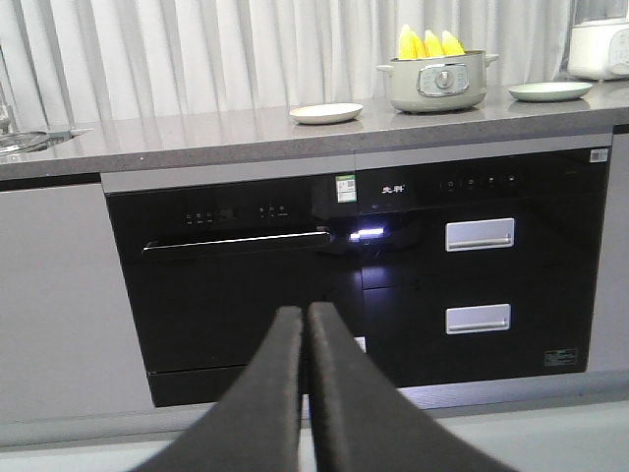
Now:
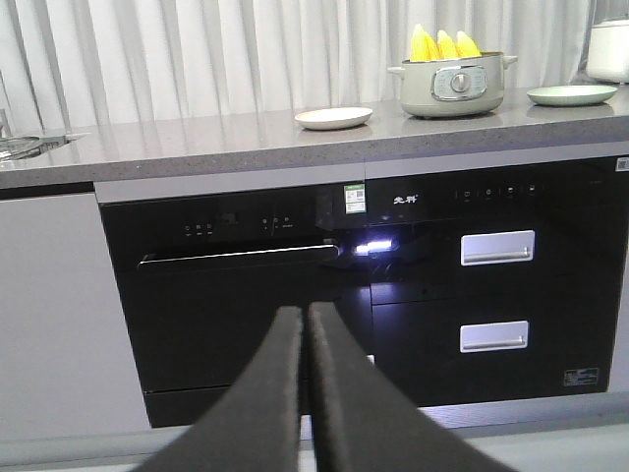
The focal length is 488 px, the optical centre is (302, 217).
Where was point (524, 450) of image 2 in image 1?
[508, 427]
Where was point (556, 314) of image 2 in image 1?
[536, 297]
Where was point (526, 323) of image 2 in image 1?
[508, 306]
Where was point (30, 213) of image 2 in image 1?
[41, 203]
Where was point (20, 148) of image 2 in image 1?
[27, 143]
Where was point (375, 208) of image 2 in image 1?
[365, 198]
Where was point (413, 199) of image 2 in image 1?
[400, 188]
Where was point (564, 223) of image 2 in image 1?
[542, 211]
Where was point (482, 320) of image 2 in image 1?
[466, 303]
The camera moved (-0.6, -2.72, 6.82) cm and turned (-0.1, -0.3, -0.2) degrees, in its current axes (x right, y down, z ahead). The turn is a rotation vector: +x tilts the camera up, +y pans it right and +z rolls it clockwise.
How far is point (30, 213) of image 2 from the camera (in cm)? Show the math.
Same point in image 1: (41, 203)
Lens distortion: small
Without the rotation = (41, 203) rotated by (0.1, 0.3, 0.2) degrees = (44, 201)
Parallax in x = 44 - 30 = 14 px
Pixels from centre = 44 - 302 = -258 px
Depth = (focal length × move right - pixels from centre × move ahead) / parallax = (488 × (-0.6) - (-258) × 6.82) / 14 = (-292.8 - (-1759.56)) / 14 = 1466.76 / 14 = 104.8 cm
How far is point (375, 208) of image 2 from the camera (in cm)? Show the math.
Same point in image 1: (365, 198)
Lens distortion: small
Without the rotation = (365, 198) rotated by (0.1, 0.3, 0.2) degrees = (368, 197)
Parallax in y = 197 - 208 = -11 px
Pixels from centre = 197 - 217 = -20 px
Depth = (focal length × move down - pixels from centre × move ahead) / parallax = (488 × (-2.72) - (-20) × 6.82) / (-11) = (-1327.36 - (-136.4)) / (-11) = -1190.96 / (-11) = 108.3 cm
